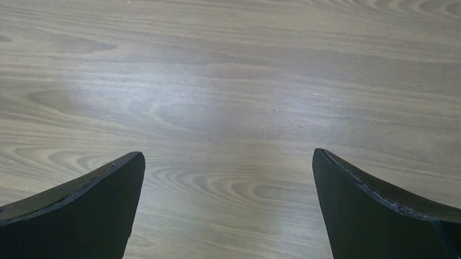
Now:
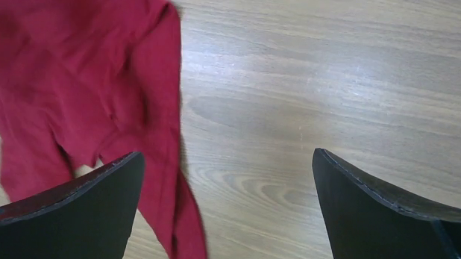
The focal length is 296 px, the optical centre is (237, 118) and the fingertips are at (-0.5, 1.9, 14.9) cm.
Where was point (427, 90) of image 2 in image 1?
[366, 85]
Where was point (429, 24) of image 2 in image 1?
[361, 30]
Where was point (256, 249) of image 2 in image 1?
[231, 248]
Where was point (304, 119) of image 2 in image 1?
[266, 118]
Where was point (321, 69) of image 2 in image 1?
[277, 72]
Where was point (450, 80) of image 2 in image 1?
[383, 75]
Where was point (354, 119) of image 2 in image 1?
[309, 114]
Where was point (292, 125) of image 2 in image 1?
[255, 124]
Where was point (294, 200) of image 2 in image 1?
[262, 194]
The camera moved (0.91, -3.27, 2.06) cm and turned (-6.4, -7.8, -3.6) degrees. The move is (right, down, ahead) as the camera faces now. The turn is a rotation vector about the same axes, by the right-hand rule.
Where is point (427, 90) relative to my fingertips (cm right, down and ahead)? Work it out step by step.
In image 1: (366, 85)
Lens distortion: small
With the camera's turn undone = (366, 85) rotated by (6.4, 7.8, 3.6) degrees = (423, 58)
Shift in y = 58 - 90 = -32 px
Pixels from centre = 58 - 118 = -60 px
Depth = (focal length · move down - pixels from centre · move ahead) / shift = (296 · (-3.27) - (-60) · 2.06) / (-32) = (-967.92 - (-123.6)) / (-32) = -844.32 / (-32) = 26.4 cm
Right of the camera ≈ 17.1 cm
Down from the camera ≈ -2.5 cm
From the fingertips = (right, down, depth) - fingertips = (17.1, -2.5, 26.4) - (-0.5, 1.9, 14.9) = (17.6, -4.4, 11.5) cm
Is that point where the fingertips would close? no
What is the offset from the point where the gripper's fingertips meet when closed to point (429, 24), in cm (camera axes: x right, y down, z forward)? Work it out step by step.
In image 1: (361, 30)
Lens distortion: small
With the camera's turn undone = (361, 30) rotated by (6.4, 7.8, 3.6) degrees = (425, -5)
Shift in y = -5 - 24 = -29 px
Pixels from centre = -5 - 118 = -123 px
Depth = (focal length · move down - pixels from centre · move ahead) / shift = (296 · (-3.27) - (-123) · 2.06) / (-29) = (-967.92 - (-253.38)) / (-29) = -714.54 / (-29) = 24.6 cm
Right of the camera ≈ 16.1 cm
Down from the camera ≈ -8.0 cm
From the fingertips = (right, down, depth) - fingertips = (16.1, -8.0, 24.6) - (-0.5, 1.9, 14.9) = (16.6, -9.9, 9.7) cm
Is that point where the fingertips would close? no
